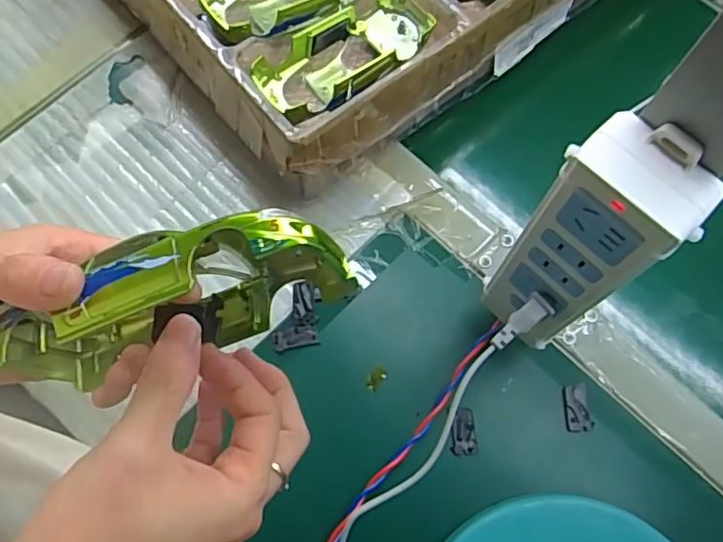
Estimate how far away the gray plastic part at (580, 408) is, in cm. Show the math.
Endpoints: (573, 384), (581, 433)
True size ≈ 3.5 cm
Apparent size = √((581 − 573)² + (433 − 384)²) = 50 px
Focal length ≈ 600 px
Depth = focal length × true size / apparent size = 600 × 3.5 / 50 = 42.0 cm
